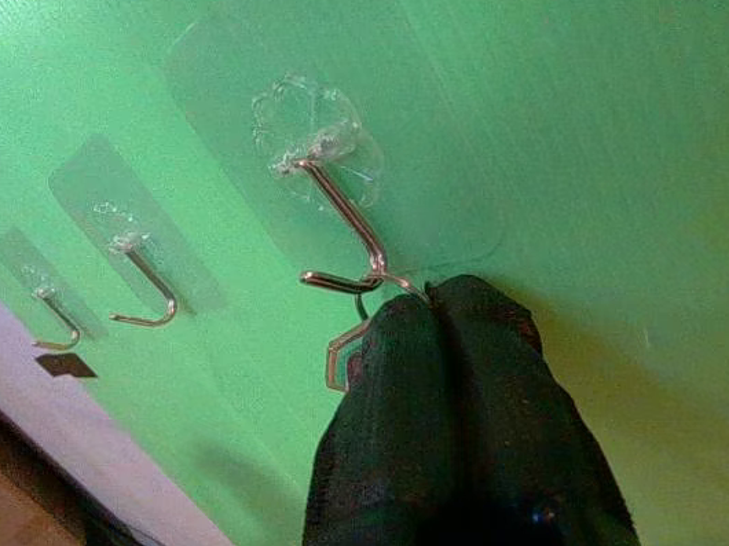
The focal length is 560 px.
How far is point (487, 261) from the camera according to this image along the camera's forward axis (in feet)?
0.291

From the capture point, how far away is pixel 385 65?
77mm

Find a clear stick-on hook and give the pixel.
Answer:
[337,205]

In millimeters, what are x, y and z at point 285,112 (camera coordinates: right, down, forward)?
(-13, -27, 93)

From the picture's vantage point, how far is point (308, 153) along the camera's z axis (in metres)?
0.096

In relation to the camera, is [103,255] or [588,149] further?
[103,255]

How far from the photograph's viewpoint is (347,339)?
11.7cm

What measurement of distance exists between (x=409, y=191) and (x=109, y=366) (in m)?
0.220

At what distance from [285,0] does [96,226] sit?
11.3cm

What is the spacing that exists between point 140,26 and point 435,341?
0.076 metres

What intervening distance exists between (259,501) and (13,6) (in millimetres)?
218

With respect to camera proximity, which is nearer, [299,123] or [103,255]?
[299,123]

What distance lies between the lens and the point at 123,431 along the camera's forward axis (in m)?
0.338

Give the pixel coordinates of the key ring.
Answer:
(351,343)

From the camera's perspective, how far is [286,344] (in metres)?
0.144

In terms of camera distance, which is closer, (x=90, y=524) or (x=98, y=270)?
(x=98, y=270)

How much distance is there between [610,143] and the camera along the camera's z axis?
0.065m

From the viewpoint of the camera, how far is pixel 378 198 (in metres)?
0.094

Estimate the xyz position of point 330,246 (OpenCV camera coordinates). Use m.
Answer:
(-0.006, -0.005, 0.109)
